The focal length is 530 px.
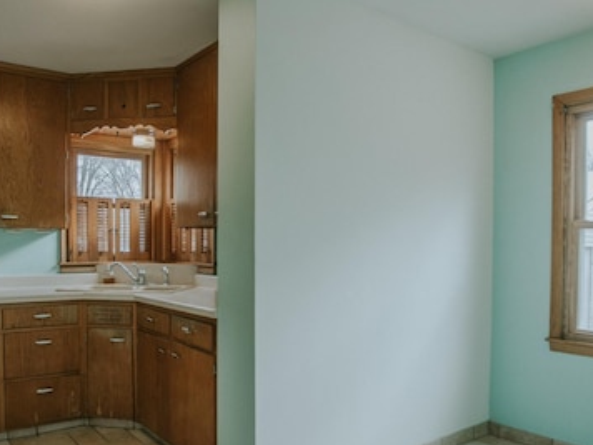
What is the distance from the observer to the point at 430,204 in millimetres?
3363

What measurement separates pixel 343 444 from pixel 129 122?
270cm

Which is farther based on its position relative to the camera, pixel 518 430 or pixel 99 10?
pixel 518 430

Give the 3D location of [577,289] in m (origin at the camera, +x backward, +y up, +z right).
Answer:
(-3.38, -0.43, 1.76)

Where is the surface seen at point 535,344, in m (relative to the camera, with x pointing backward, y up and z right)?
(-3.50, -0.81, 1.57)

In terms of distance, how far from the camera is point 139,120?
390 centimetres

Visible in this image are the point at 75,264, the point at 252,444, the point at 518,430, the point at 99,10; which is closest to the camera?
the point at 252,444

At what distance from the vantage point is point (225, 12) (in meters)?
2.75

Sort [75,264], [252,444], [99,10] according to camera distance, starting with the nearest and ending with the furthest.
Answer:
[252,444], [99,10], [75,264]

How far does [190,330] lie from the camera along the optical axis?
292 cm

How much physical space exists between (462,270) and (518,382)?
0.86 m

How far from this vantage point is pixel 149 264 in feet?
14.6

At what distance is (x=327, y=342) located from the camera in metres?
2.73

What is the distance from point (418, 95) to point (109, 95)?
2.24 m

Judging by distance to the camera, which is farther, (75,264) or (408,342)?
(75,264)

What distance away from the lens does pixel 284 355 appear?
8.33ft

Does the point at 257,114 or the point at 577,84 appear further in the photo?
the point at 577,84

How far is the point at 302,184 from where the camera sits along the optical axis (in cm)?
268

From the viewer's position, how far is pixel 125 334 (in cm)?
359

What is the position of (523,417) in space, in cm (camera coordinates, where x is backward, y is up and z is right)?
(-351, -131, 152)

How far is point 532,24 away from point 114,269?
11.4 ft

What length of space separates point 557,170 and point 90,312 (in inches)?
128

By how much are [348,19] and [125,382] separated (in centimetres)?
272
